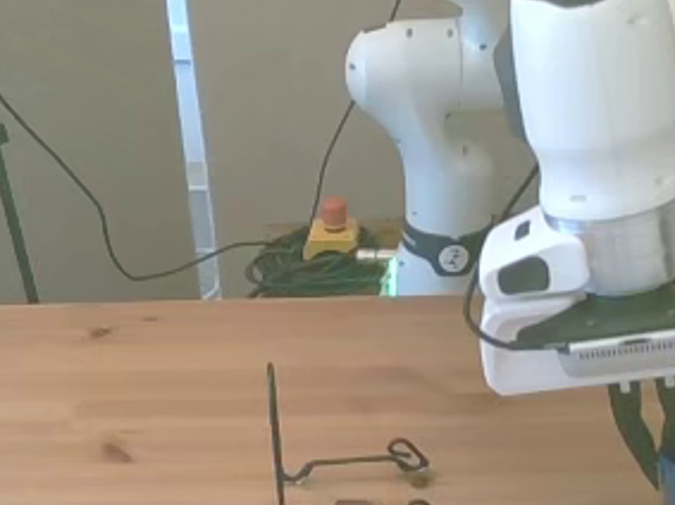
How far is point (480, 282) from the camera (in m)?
0.564
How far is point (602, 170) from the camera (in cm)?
49.9
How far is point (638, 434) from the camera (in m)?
0.617
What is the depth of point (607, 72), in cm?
47.0
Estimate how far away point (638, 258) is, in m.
0.518
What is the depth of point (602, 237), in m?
0.516
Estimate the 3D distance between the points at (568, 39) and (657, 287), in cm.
15.7
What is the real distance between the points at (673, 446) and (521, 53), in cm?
28.1
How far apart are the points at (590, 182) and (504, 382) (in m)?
0.155
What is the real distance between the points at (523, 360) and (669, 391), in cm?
9.3
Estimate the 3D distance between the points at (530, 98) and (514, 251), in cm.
9.5
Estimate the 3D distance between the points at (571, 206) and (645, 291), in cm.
7.3
